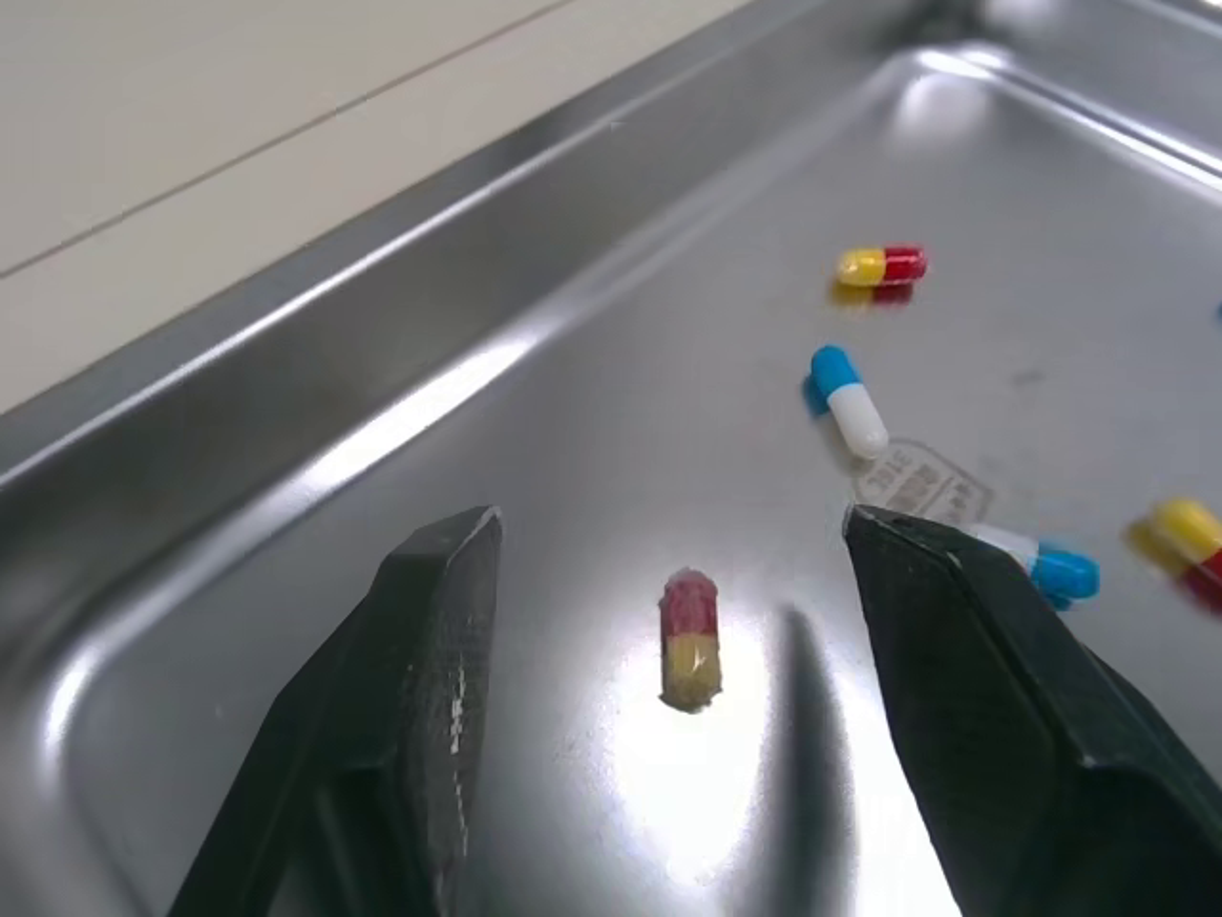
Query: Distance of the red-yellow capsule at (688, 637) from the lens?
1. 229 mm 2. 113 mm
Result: 2
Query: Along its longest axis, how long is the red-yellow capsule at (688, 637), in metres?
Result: 0.022 m
